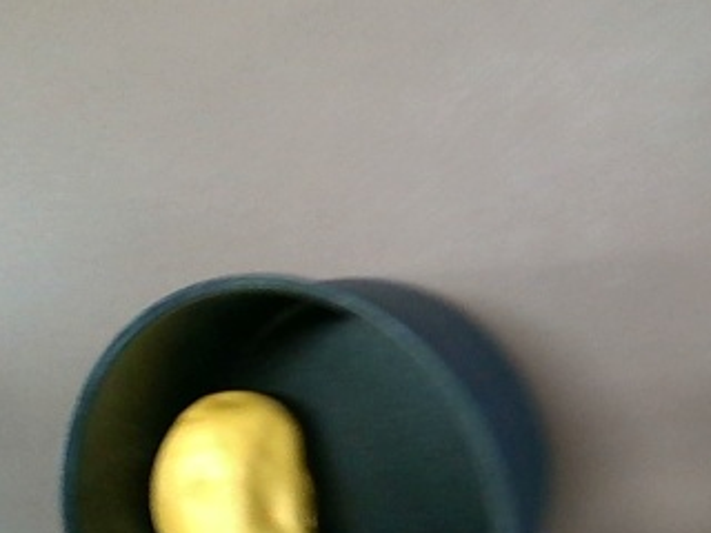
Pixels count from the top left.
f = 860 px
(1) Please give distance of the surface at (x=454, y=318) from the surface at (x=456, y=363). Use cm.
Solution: Roughly 6 cm.
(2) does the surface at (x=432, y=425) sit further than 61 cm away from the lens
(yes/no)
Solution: No.
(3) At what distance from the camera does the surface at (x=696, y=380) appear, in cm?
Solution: Roughly 31 cm.
